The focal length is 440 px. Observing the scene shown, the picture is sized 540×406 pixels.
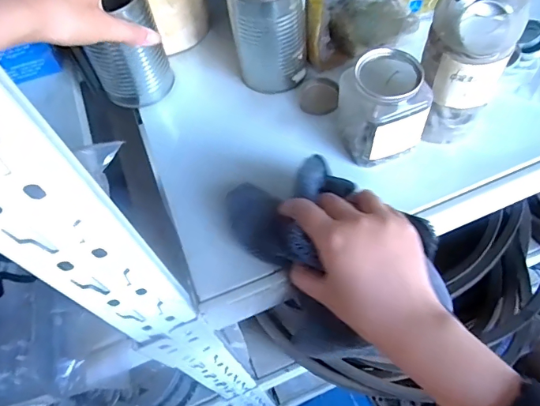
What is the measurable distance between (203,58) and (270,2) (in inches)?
5.18

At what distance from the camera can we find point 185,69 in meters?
0.486

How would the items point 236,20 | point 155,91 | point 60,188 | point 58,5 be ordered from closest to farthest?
point 60,188 < point 58,5 < point 236,20 < point 155,91

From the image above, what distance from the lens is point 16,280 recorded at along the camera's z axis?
350 millimetres

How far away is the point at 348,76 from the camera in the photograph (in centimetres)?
36.5

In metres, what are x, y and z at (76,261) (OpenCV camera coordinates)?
(-0.098, 0.030, 0.234)

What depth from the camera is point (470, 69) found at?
0.327 metres

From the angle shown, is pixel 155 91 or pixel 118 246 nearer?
pixel 118 246

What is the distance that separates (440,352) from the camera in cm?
26.7

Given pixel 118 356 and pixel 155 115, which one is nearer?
pixel 118 356

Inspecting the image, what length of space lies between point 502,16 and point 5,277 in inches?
16.12

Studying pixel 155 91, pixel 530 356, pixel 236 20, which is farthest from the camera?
pixel 530 356

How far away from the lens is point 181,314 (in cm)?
34.3

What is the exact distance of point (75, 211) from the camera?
0.206m

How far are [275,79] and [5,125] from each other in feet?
1.080

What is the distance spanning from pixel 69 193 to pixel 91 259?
53 millimetres

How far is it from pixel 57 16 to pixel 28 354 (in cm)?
23.9

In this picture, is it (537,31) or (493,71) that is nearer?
(493,71)

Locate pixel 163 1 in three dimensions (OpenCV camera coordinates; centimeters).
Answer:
(-10.7, -20.4, 45.0)

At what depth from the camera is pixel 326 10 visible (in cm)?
44.4

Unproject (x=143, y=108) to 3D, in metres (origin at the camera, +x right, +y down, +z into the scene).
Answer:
(-0.134, -0.101, 0.476)

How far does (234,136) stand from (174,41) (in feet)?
0.420

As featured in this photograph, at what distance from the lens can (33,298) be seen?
339mm
